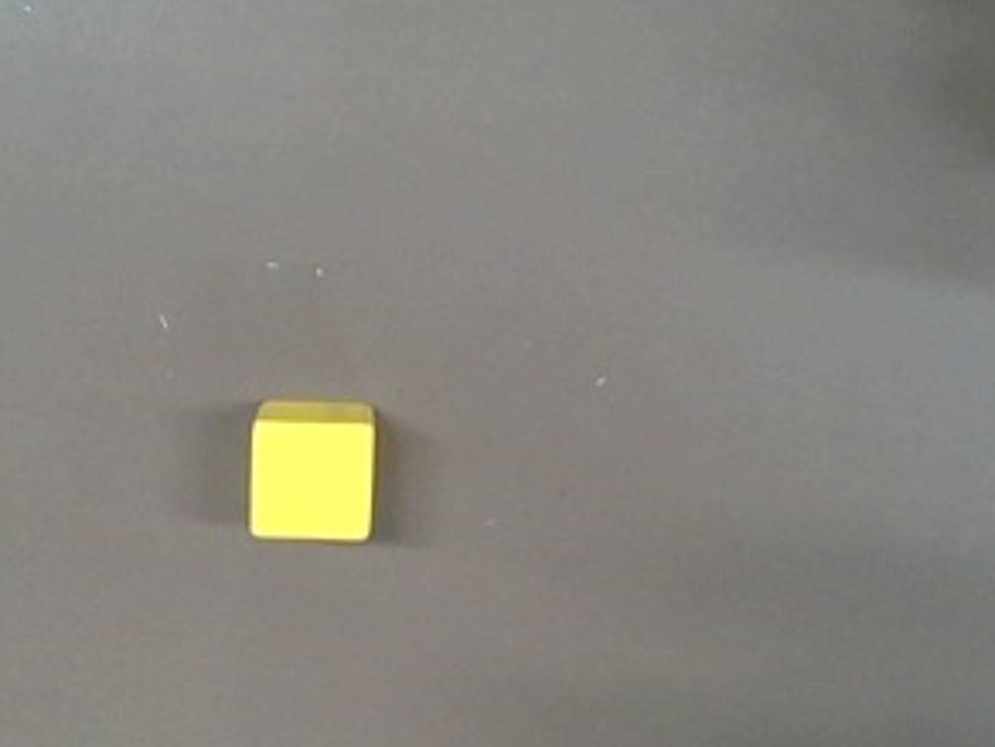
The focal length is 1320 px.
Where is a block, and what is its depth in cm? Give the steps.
Position in the image: (311, 475)
Endpoints: (313, 400), (313, 540)
Size in the image = 540 - 400 = 140 px
True size ≈ 5.8 cm
Distance = focal length × true size / size in the image = 1320 × 5.8 / 140 = 54.7 cm
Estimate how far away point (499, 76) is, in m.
0.555
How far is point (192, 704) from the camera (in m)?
0.621
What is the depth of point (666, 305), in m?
0.571
